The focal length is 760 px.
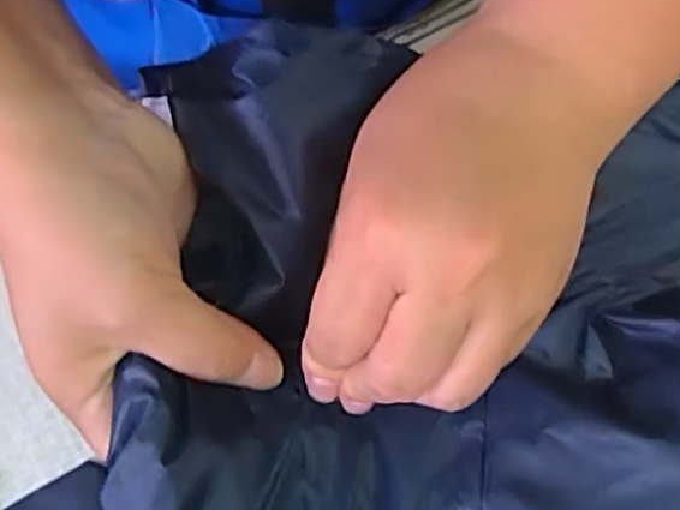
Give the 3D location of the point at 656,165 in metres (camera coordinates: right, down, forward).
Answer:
(0.109, -0.031, 0.255)

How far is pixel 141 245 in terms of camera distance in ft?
0.728

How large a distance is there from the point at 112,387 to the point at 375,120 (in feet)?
0.376

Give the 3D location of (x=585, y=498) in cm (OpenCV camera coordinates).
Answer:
(7.6, 7.5, 21.9)

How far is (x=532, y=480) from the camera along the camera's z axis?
0.752 feet

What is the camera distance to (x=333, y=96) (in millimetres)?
251

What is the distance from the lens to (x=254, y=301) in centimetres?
25.1

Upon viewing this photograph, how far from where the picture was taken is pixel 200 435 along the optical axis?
9.01 inches

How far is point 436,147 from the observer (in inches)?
8.08

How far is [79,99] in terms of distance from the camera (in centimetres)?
24.1

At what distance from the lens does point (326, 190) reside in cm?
24.8

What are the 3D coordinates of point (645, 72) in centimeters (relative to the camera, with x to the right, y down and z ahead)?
(9.0, -5.3, 22.2)

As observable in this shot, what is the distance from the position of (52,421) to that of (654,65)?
0.299 metres

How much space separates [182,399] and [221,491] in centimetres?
3.1

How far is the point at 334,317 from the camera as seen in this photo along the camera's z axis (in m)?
0.214
